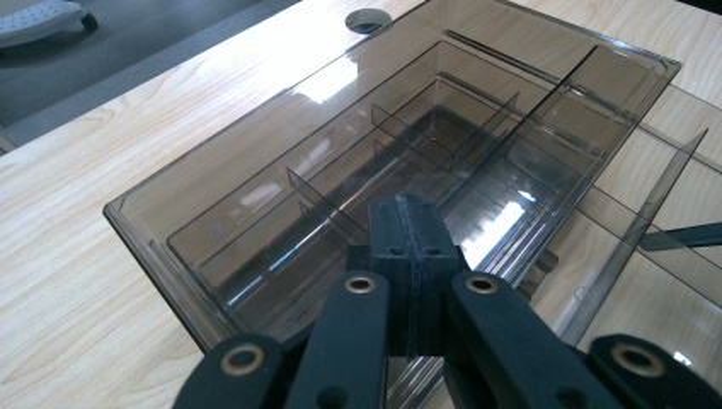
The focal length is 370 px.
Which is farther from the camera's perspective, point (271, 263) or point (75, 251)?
point (75, 251)

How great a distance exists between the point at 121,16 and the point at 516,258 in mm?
1798

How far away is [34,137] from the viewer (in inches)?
42.68

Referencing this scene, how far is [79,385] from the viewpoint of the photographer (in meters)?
0.201

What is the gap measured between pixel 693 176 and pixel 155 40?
156.6cm

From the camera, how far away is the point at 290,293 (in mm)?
209

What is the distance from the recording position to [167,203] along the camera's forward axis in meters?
0.162

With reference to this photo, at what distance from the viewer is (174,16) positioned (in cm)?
141.4

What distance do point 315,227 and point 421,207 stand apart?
13.4 centimetres

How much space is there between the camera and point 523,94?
0.237 meters

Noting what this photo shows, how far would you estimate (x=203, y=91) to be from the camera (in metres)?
0.331

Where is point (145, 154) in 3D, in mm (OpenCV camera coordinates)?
(-172, -40, 293)

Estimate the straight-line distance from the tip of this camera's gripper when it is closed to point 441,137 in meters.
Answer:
0.180

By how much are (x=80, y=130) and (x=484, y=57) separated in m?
0.325

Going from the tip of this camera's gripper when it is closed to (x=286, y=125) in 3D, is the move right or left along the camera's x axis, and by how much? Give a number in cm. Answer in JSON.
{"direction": "left", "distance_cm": 4.8}

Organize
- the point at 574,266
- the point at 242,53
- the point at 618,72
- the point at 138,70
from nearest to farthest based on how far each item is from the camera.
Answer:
the point at 618,72 → the point at 574,266 → the point at 242,53 → the point at 138,70

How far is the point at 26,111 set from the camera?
114.8 cm

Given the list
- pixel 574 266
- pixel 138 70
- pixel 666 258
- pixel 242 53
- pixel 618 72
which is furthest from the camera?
pixel 138 70

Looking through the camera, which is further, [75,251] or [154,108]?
[154,108]

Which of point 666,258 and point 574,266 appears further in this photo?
point 574,266

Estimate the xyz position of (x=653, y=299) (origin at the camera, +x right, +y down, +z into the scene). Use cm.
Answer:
(17.3, 5.6, 21.8)

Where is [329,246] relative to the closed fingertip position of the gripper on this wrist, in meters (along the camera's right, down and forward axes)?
(-0.029, 0.018, 0.113)

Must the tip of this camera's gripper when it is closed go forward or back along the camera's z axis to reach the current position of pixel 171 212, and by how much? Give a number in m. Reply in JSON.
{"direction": "forward", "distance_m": 0.053}

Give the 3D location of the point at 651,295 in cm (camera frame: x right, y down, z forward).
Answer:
(17.3, 5.4, 21.9)

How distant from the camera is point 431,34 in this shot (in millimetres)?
241

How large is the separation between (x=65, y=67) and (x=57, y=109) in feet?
0.720

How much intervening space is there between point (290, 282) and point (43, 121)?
133.2 cm
